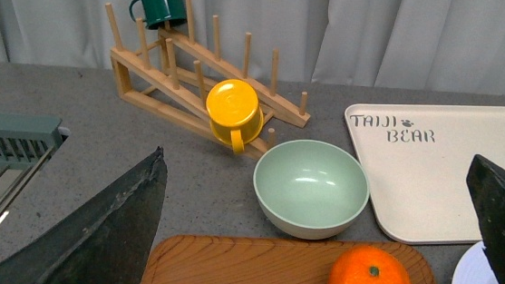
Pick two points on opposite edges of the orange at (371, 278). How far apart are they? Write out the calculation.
Actual span ≈ 7.1 cm
Opposite edges: (328, 278), (410, 278)
Span in the image = 410 - 328 = 82 px
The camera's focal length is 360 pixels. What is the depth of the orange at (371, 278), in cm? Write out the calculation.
Depth = focal length · actual span / span in the image = 360 · 7.1 / 82 = 31.2 cm
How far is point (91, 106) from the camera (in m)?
0.616
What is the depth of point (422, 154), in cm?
56.1
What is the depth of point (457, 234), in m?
0.437
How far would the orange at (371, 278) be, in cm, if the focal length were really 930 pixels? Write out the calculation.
Depth = focal length · actual span / span in the image = 930 · 7.1 / 82 = 80.5 cm
